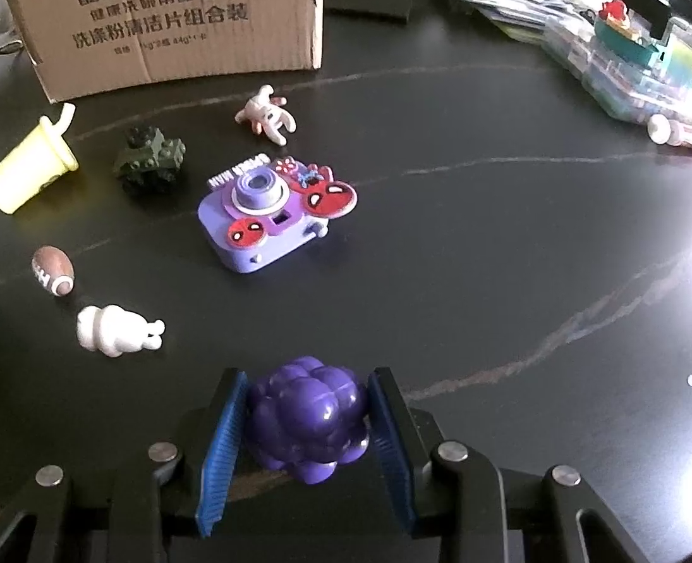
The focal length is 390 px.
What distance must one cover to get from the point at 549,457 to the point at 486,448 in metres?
0.029

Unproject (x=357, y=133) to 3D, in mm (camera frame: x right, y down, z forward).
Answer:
(8, -87, 217)

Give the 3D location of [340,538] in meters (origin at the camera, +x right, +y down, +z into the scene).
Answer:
(0.000, 0.087, 0.112)

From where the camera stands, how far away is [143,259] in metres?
0.164

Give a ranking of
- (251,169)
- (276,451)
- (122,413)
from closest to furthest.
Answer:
(276,451) < (122,413) < (251,169)

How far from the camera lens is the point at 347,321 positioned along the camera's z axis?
15.5 cm

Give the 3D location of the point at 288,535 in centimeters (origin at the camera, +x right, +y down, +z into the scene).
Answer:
(-1.7, 8.6, 11.1)

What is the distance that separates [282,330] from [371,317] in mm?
36

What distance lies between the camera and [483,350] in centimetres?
15.1

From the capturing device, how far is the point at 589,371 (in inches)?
5.78

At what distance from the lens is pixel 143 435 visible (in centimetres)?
12.3

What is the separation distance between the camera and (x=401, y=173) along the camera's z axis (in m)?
0.200

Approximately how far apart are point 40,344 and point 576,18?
23.90 inches

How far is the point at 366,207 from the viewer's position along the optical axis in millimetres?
186

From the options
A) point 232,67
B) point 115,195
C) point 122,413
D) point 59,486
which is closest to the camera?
point 59,486

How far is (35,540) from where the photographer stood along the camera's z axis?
4.1cm

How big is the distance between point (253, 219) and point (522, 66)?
30.2 cm

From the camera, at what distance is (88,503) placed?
5.8cm

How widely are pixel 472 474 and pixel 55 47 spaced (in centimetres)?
34.4

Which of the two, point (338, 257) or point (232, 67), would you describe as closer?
point (338, 257)

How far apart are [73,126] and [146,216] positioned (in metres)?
0.136

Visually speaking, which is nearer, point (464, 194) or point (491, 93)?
point (464, 194)

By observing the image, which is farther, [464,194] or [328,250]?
[464,194]
